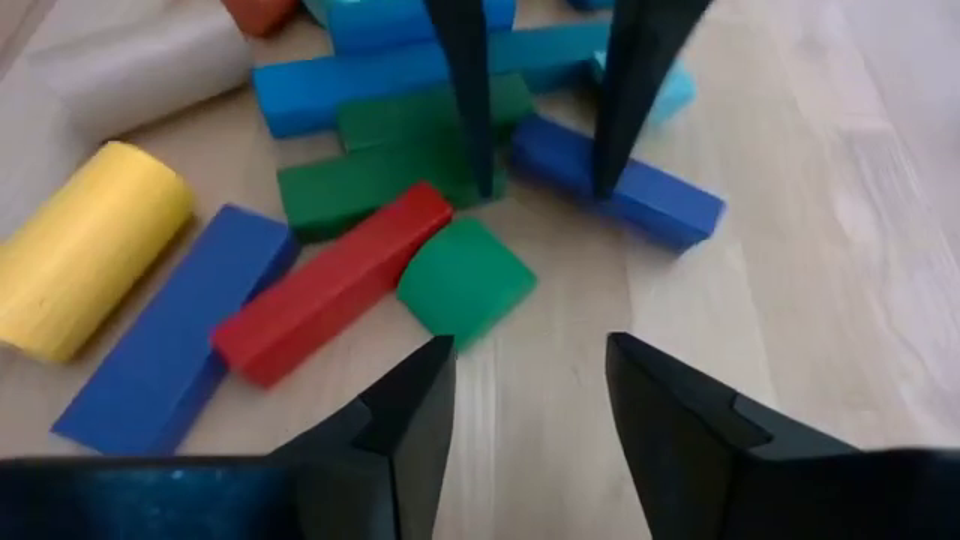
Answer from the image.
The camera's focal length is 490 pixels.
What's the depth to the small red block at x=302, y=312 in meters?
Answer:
About 0.131 meters.
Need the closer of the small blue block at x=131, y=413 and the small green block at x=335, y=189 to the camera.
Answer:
The small blue block.
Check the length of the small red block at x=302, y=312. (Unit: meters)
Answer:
About 0.075 meters.
